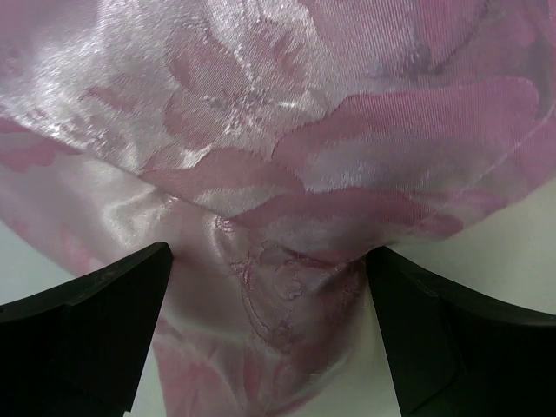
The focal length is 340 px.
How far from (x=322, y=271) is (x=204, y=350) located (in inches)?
2.56

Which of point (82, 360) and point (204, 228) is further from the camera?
point (204, 228)

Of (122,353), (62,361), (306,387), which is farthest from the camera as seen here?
(306,387)

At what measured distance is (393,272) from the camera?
0.117 m

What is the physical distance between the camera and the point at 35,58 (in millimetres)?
129

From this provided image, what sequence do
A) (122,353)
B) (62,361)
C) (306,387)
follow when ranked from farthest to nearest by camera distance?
1. (306,387)
2. (122,353)
3. (62,361)

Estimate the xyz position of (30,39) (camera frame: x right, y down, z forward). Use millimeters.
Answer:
(-95, -66, 128)

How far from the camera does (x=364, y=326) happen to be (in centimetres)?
14.7

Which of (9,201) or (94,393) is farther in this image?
(9,201)

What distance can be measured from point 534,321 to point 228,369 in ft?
0.408

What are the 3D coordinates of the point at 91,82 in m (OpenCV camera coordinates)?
(-0.071, -0.049, 0.126)

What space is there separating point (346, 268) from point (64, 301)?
9.9 cm

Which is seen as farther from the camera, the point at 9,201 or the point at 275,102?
the point at 9,201

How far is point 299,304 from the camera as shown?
0.142 meters

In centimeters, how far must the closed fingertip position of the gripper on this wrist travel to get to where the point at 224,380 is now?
6.2

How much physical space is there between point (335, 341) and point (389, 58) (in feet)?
0.369

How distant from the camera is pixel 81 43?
0.407ft

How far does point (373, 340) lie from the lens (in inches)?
5.82

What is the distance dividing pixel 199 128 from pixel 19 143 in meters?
0.088

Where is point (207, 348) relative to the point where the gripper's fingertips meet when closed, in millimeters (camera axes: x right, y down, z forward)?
(-27, 44, 2)

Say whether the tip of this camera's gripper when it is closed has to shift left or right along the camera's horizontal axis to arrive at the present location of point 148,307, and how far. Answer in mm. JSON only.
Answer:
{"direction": "left", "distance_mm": 44}

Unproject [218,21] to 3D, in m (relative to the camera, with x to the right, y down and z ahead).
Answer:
(-0.020, -0.064, 0.111)

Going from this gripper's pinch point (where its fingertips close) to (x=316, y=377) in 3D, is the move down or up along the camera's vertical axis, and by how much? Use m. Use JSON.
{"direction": "down", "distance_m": 0.056}

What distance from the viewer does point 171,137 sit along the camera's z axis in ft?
0.410

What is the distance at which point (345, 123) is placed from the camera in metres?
0.111

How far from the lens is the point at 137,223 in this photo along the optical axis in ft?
0.486
